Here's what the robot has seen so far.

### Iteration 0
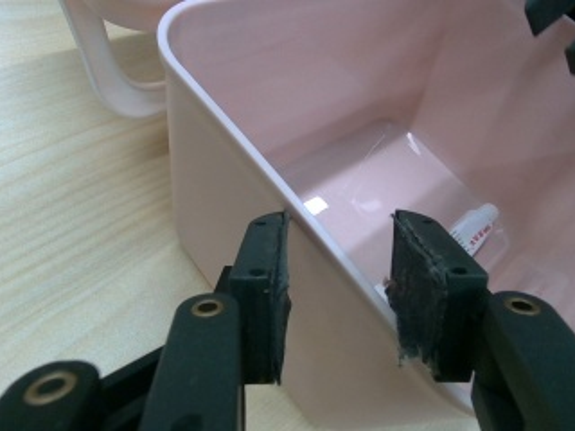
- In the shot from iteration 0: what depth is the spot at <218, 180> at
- 0.137 m

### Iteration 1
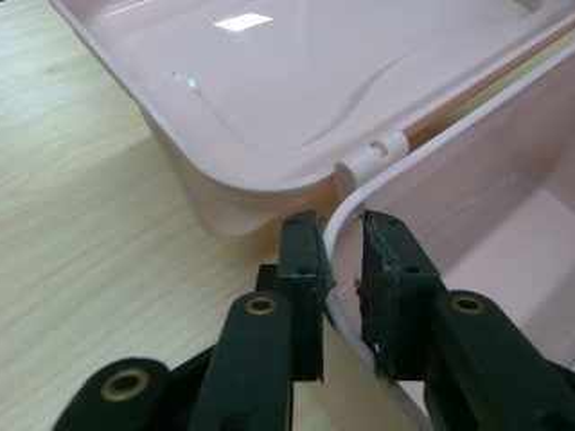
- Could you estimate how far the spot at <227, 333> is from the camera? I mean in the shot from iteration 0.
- 0.062 m
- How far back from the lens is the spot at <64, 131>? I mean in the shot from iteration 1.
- 0.255 m
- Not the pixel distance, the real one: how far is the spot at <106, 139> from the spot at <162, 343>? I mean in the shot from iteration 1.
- 0.136 m
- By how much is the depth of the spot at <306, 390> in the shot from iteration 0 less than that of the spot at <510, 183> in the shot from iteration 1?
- 0.073 m
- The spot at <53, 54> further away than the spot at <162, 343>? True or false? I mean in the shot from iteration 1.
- True
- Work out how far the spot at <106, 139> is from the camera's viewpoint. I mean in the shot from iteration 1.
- 0.254 m
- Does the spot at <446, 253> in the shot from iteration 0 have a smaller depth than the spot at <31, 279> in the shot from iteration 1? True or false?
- True
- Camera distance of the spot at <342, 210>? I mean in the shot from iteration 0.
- 0.257 m
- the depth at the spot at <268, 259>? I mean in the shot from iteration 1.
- 0.223 m
